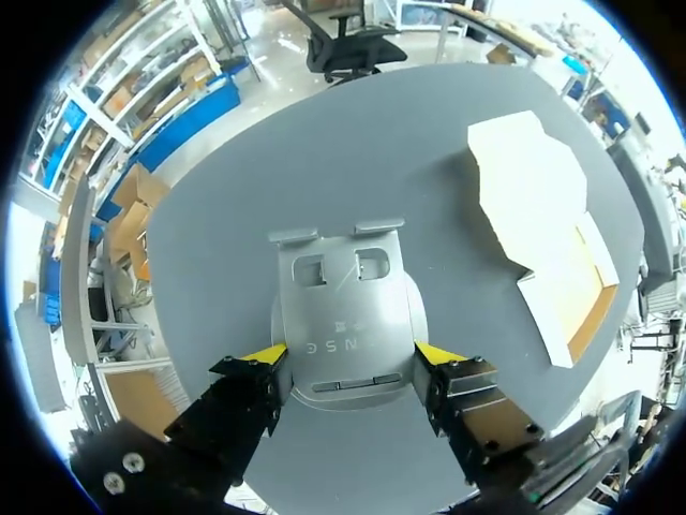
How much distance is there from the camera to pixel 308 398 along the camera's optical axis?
0.102 metres

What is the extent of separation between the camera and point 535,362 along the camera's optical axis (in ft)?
0.673

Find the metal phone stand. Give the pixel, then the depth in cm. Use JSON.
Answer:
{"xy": [349, 311], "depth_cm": 10.5}

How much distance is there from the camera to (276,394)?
82 mm

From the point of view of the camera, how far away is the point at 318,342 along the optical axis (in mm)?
103

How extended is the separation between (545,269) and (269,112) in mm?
1838

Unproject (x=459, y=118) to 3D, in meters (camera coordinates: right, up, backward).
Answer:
(0.182, 0.252, -0.295)

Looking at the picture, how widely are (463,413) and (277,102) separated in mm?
1958

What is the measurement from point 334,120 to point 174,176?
5.934 ft

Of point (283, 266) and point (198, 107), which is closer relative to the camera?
point (283, 266)

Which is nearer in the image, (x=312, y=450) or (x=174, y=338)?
(x=312, y=450)

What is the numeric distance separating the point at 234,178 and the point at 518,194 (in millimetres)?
391

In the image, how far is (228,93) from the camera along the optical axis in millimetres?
1245

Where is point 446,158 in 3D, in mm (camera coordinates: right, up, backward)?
(133, 153, -277)

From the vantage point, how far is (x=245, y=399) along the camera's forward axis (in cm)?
6.3

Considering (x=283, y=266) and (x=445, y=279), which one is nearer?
(x=283, y=266)

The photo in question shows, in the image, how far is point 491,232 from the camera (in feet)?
0.815

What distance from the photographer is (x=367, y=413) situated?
0.705ft
